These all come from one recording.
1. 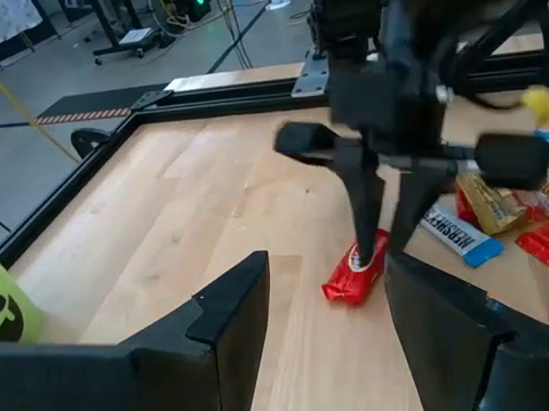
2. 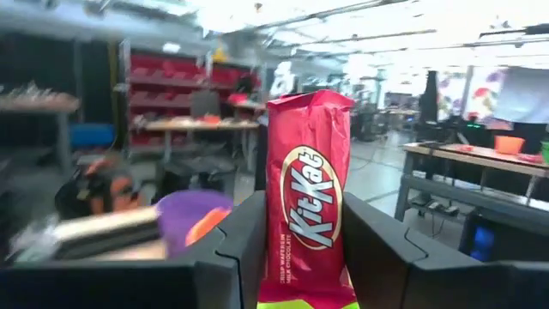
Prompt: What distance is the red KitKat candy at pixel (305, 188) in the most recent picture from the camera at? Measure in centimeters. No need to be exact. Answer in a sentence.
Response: I'd say 10 centimeters.

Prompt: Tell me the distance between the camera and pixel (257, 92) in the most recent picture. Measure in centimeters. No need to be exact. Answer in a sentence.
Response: It's about 468 centimeters away.

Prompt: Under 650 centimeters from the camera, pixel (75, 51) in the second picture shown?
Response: Yes

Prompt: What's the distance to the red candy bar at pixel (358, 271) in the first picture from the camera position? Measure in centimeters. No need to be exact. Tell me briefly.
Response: Close to 30 centimeters.

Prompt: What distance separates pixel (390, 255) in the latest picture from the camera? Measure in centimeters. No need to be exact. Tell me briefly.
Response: 6 centimeters from the camera.

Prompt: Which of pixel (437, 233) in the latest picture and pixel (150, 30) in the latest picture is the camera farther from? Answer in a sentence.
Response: Pixel (150, 30) in the latest picture is further away.

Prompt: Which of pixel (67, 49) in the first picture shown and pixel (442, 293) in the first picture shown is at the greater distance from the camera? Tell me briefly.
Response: Pixel (67, 49) in the first picture shown, I'd say.

